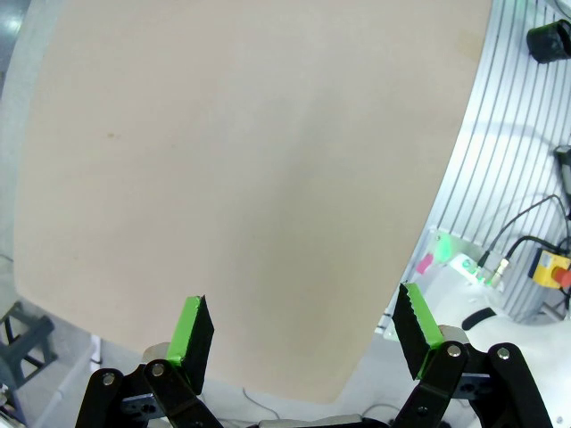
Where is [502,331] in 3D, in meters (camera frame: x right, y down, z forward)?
(0.301, 0.156, 0.358)

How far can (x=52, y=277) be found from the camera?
0.43 meters

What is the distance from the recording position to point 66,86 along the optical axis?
1.176 ft

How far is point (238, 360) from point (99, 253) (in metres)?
0.27

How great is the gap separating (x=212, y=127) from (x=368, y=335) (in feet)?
1.20

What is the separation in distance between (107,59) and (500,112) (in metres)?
0.67

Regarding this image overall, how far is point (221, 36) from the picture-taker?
35.0 cm

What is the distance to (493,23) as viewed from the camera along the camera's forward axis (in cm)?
46.9

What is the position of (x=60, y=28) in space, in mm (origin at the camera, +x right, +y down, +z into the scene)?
(-334, -283, 334)

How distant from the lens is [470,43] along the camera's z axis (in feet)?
1.14

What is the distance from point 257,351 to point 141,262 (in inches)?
8.46

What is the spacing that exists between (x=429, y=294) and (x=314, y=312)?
23.7cm

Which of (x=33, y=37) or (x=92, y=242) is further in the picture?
(x=33, y=37)

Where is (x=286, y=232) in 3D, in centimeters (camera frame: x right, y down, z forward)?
(0.2, 1.7, 41.2)

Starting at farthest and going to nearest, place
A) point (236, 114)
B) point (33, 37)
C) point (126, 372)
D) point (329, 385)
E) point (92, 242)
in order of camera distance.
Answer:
point (126, 372), point (33, 37), point (329, 385), point (92, 242), point (236, 114)

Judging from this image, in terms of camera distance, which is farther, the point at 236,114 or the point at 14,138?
the point at 14,138

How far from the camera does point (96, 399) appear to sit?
0.249ft

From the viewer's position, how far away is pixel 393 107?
0.37m

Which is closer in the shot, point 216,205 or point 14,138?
point 216,205

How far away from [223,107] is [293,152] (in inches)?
4.03

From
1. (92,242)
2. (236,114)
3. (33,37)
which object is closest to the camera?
(236,114)

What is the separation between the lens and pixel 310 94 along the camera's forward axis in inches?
14.57

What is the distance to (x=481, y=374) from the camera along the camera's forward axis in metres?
0.08
